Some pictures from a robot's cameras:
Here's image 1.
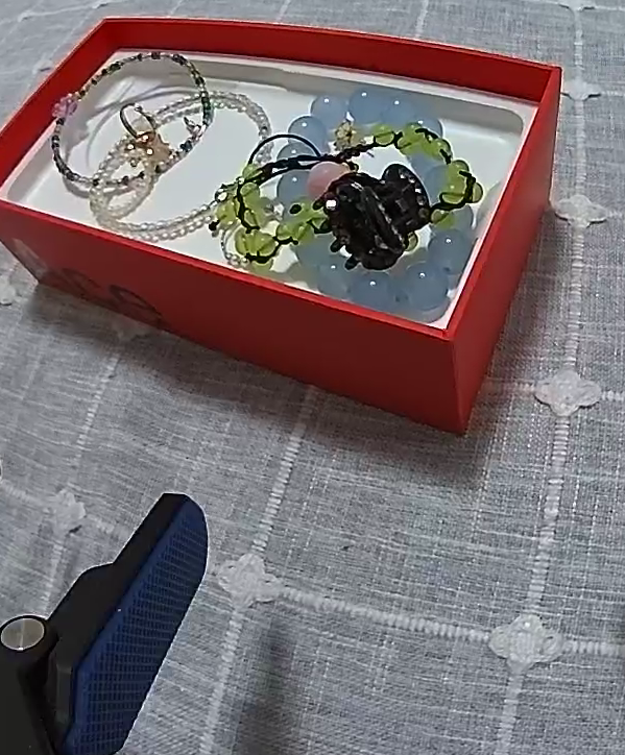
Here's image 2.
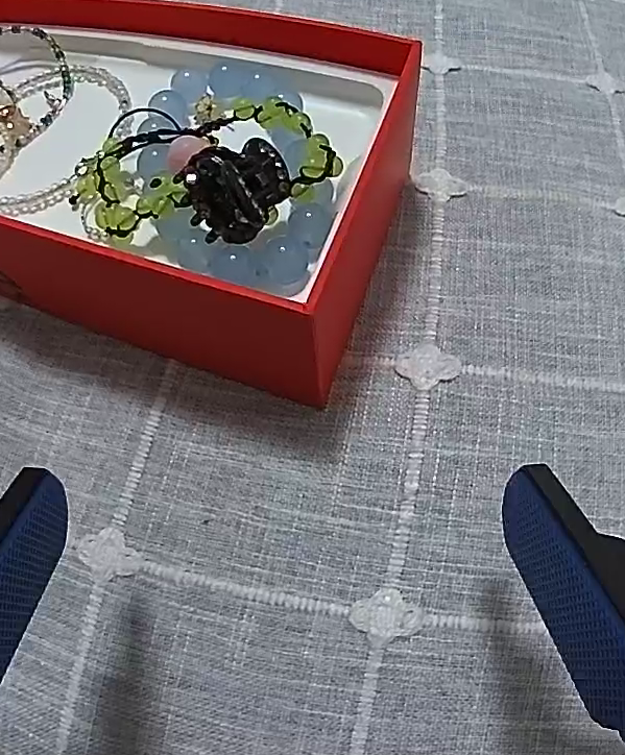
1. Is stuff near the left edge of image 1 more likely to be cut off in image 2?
yes
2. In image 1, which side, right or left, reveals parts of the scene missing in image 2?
left
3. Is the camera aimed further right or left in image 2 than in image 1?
right
